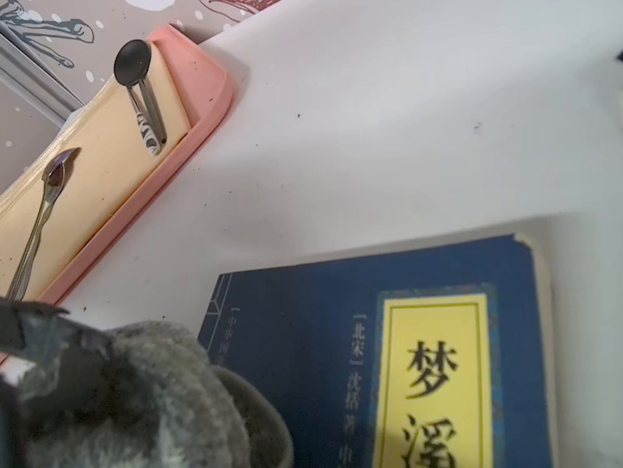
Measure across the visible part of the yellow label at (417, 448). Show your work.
Physical size ≈ 2.5 cm
Edge pixels: (374, 448), (492, 448)
Size in pixels = 492 - 374 = 118 px
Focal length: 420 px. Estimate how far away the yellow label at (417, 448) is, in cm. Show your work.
Distance = focal length · physical size / size in pixels = 420 · 2.5 / 118 = 8.9 cm
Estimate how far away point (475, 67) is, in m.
0.165
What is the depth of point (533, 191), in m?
0.118
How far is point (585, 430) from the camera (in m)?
0.083
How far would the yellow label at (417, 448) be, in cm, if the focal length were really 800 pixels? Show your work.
Distance = focal length · physical size / size in pixels = 800 · 2.5 / 118 = 16.9 cm
